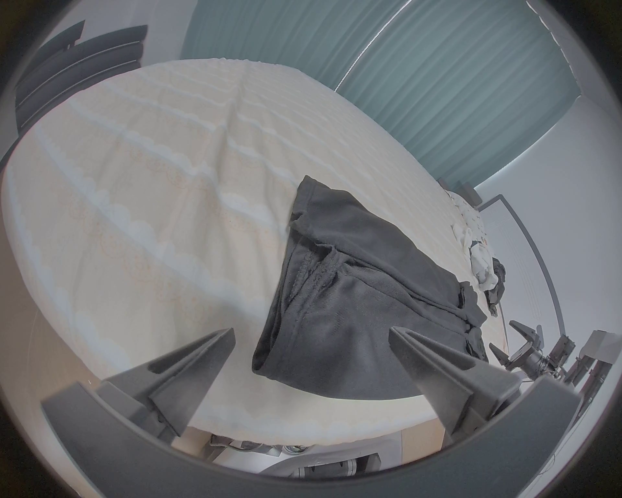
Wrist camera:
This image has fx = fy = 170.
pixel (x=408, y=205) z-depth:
14.9 inches
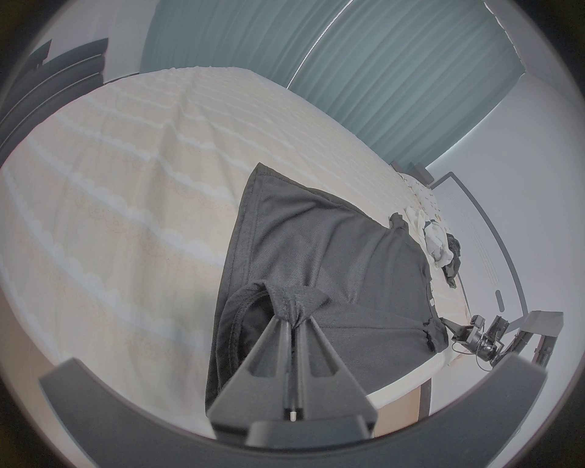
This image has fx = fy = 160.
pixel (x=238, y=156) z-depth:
9.3 inches
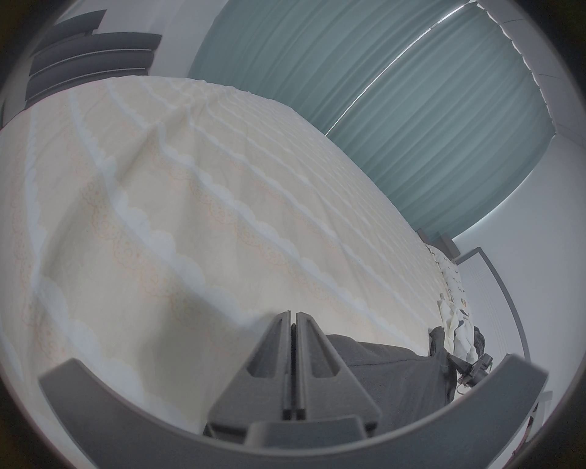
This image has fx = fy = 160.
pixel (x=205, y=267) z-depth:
3.9 inches
